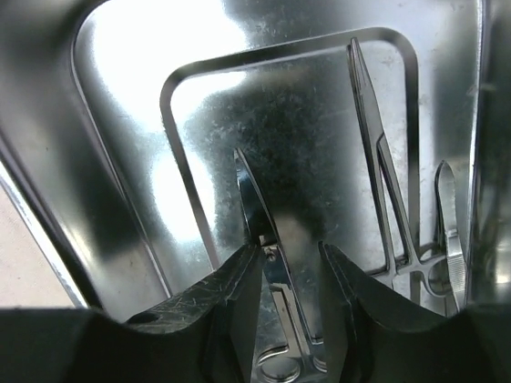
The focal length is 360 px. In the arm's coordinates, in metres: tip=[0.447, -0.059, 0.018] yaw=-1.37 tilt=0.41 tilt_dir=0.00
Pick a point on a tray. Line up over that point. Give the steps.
Tray: pixel (127, 122)
Going straight down, the gripper lands at: (281, 237)
Offset right in the picture ~ -0.055 m
Offset up in the picture ~ 0.052 m
Picture right, in the arm's axes = (cos(yaw), sin(yaw)) = (cos(-1.37), sin(-1.37)) = (0.199, -0.980)
Picture up, in the arm's axes = (-sin(yaw), cos(yaw)) = (0.980, 0.199)
Move = offset right * picture right + offset up * picture up = -0.055 * (0.199, -0.980) + 0.052 * (0.980, 0.199) = (0.040, 0.064) m
Target = tip + move = (0.447, -0.059) + (0.040, 0.064) = (0.487, 0.005) m
Distance to move = sqrt(0.040**2 + 0.064**2) = 0.075 m
Lined up before moving (within 0.02 m)? 0.075 >= 0.02, so no
